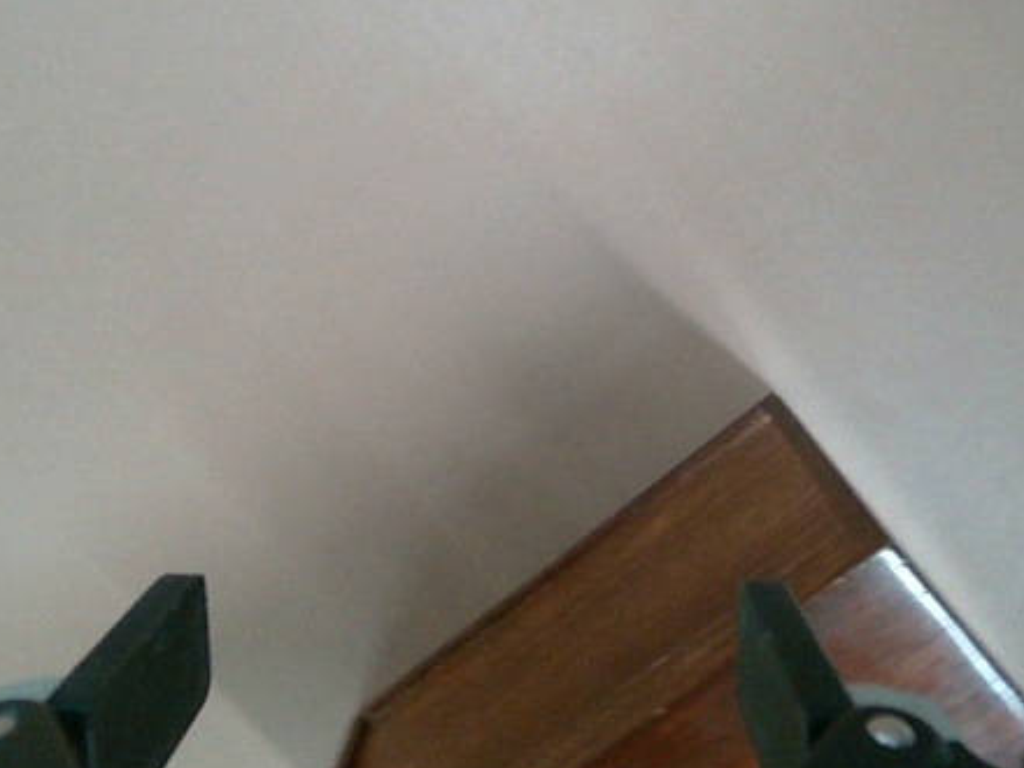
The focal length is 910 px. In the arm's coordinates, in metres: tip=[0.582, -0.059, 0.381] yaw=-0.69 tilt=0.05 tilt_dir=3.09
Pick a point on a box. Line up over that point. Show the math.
Box: pixel (659, 650)
Going straight down, the gripper lands at: (538, 311)
Offset right in the image ≈ 0.055 m
Offset up in the image ≈ -0.125 m
Image right, in the arm's axes = (cos(yaw), sin(yaw)) = (cos(-0.69), sin(-0.69)) = (0.771, -0.637)
Image up, in the arm's axes = (-sin(yaw), cos(yaw)) = (0.637, 0.771)
Move = offset right × image right + offset up × image up = 0.055 × (0.771, -0.637) + (-0.125) × (0.637, 0.771) = (-0.037, -0.131) m
New position = tip + move = (0.582, -0.059) + (-0.037, -0.131) = (0.545, -0.190) m
Length of the move = √((-0.037)² + (-0.131)²) = 0.136 m
Lined up already (within 0.02 m)? 0.136 ≥ 0.02, so no
